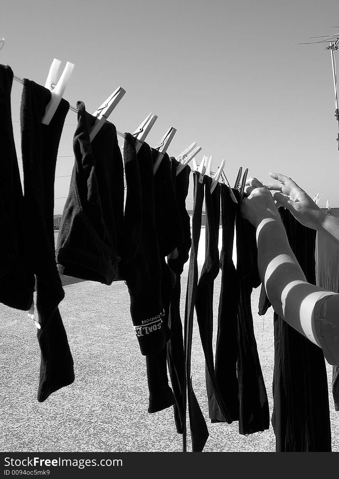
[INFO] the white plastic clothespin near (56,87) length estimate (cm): 8
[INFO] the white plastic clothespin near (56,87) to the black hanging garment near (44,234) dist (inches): 7
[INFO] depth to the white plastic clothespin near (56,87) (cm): 61
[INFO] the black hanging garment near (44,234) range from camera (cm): 58
